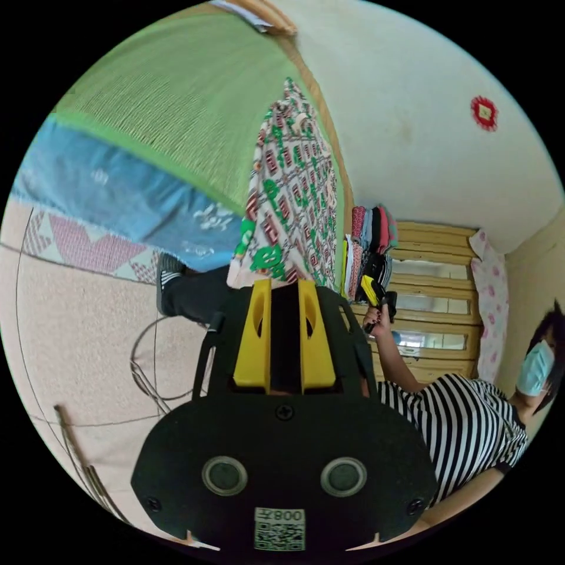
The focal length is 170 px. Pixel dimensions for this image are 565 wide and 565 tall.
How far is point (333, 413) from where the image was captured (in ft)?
0.150

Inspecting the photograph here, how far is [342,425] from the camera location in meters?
0.042

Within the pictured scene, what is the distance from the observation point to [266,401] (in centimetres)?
5.0

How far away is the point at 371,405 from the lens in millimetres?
47

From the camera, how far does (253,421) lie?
1.72 inches

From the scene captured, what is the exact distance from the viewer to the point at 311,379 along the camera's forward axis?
0.063 meters

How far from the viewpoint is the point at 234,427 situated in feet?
0.136
